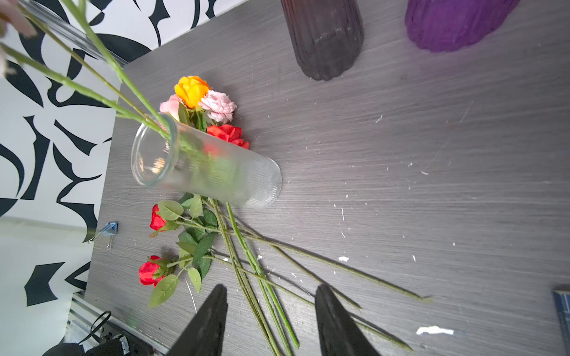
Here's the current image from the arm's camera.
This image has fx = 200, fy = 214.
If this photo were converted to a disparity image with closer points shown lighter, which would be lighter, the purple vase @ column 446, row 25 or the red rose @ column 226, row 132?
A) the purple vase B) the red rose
A) the purple vase
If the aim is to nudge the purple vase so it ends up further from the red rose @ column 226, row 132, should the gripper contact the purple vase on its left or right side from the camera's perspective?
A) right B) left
B) left
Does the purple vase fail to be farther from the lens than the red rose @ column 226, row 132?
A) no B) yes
B) yes
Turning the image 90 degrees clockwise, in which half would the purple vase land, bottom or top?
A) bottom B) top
A) bottom
